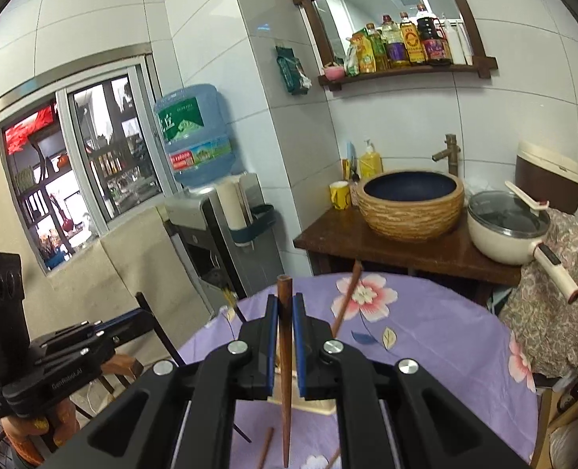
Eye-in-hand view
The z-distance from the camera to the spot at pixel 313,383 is 6.5 cm.
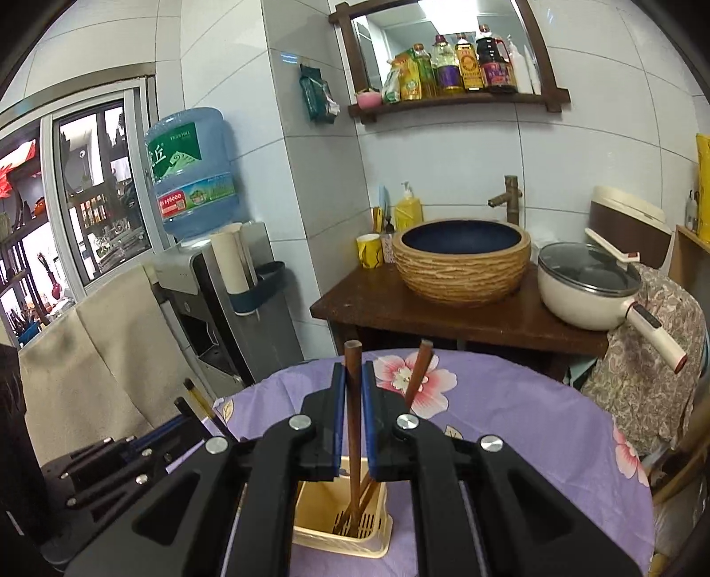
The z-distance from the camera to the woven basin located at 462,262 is 53.6 cm.
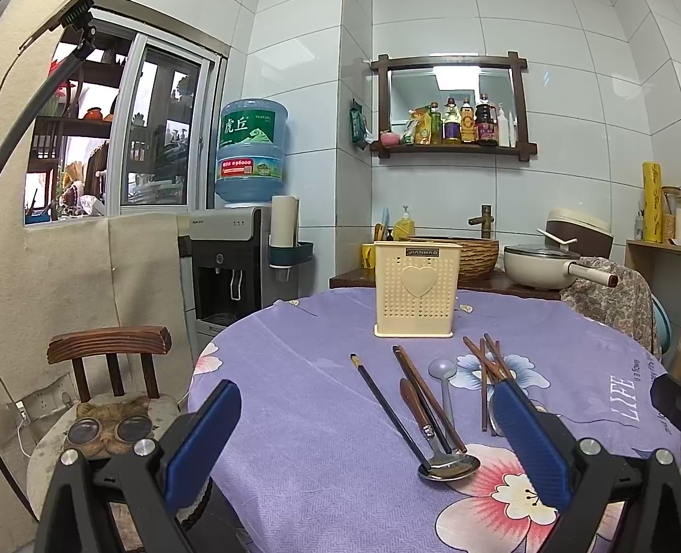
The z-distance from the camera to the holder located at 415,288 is 48.6 cm.
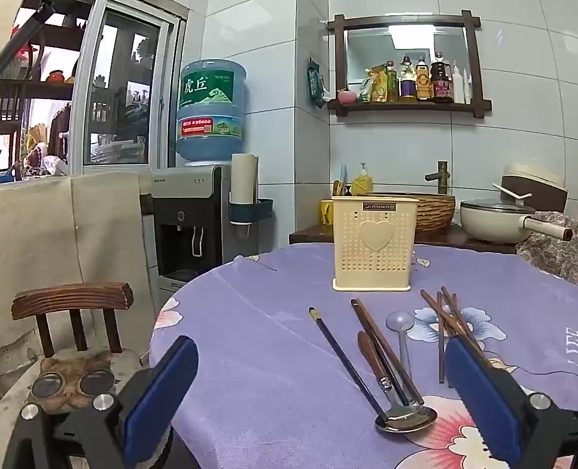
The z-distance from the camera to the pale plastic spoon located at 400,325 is 35.7 cm.
